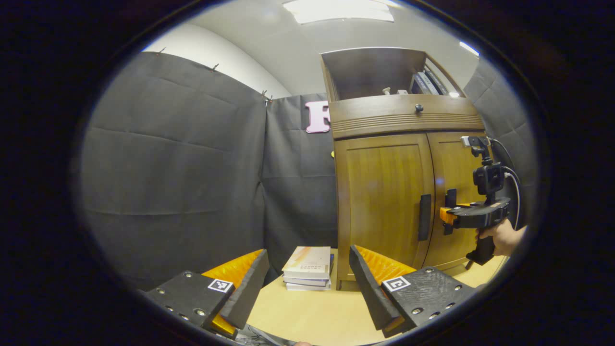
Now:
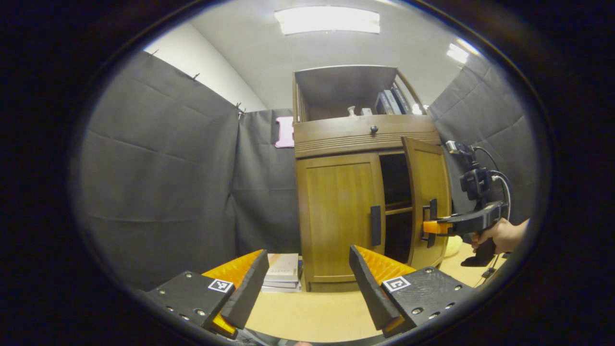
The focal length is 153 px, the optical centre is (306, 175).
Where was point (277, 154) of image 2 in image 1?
[309, 139]
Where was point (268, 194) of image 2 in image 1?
[298, 180]
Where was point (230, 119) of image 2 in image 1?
[257, 106]
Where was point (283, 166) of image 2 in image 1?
[316, 151]
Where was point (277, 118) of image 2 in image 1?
[307, 103]
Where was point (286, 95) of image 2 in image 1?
[312, 81]
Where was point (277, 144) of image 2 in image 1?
[309, 129]
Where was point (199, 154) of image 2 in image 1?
[226, 141]
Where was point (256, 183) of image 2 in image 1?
[285, 168]
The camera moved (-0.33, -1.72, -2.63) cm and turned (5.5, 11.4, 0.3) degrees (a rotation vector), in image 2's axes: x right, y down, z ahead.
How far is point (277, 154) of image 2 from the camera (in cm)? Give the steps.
Match in image 1: (309, 139)
Lens distortion: small
With the camera's turn undone = (309, 139) rotated by (-5.5, -11.4, -0.3) degrees = (278, 154)
Disparity in x = 278 - 277 = 1 px, too small to triangulate
Depth ≈ 131.3 cm
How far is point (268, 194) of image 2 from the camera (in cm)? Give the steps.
Match in image 1: (298, 180)
Lens distortion: small
With the camera's turn undone = (298, 180) rotated by (-5.5, -11.4, -0.3) degrees = (267, 195)
Disparity in x = 267 - 268 = -1 px, too small to triangulate
Depth ≈ 118.2 cm
